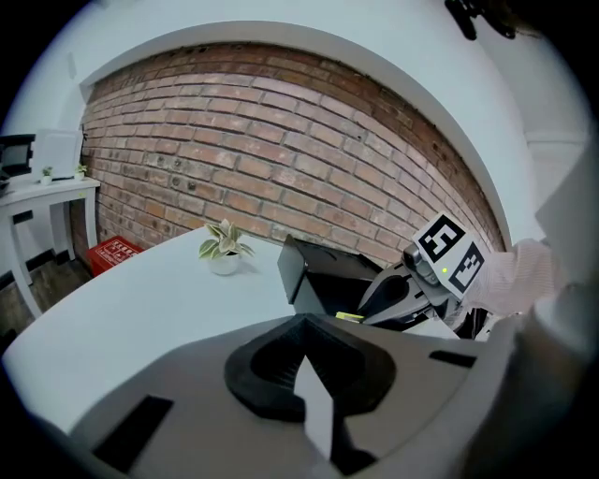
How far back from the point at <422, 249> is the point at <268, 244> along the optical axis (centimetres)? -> 29.0cm.
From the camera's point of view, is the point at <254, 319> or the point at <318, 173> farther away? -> The point at <318, 173>.
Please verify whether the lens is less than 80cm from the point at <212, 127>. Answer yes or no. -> Yes.
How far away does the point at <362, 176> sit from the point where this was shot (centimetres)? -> 42.5cm.
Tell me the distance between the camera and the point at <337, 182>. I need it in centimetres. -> 42.7cm.
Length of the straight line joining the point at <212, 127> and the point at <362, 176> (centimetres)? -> 52.2cm.
